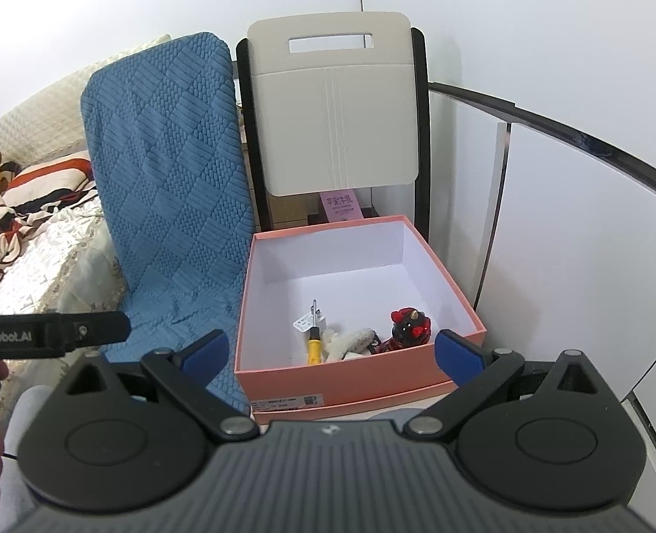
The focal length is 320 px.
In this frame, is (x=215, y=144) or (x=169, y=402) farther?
(x=215, y=144)

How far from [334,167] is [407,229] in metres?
0.190

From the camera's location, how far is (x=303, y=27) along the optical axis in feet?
1.449

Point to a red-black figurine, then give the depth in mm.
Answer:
(407, 330), 428 mm

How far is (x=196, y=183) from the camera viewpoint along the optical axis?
1.872 feet

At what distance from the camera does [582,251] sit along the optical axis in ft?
1.025

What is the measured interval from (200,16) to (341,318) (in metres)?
1.418

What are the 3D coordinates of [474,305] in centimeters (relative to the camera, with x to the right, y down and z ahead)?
(30.9, 8.5, 61.9)

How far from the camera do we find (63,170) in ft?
2.919

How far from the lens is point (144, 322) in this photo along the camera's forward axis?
23.34 inches

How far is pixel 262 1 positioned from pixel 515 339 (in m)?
1.557

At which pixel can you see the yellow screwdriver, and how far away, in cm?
(313, 344), 46.1 cm

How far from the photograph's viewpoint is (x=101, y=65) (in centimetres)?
94.4

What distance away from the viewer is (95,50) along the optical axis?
0.937 m

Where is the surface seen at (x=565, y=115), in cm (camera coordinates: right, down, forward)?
(30.2, -18.9, 28.5)

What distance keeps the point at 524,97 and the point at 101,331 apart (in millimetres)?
560

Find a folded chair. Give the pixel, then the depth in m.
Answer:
[332,118], 0.531 m

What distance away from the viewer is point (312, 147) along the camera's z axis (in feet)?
1.825

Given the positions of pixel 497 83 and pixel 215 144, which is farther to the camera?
pixel 215 144

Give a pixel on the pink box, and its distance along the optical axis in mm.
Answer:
(353, 378), 353 mm

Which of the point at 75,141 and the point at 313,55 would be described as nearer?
the point at 313,55
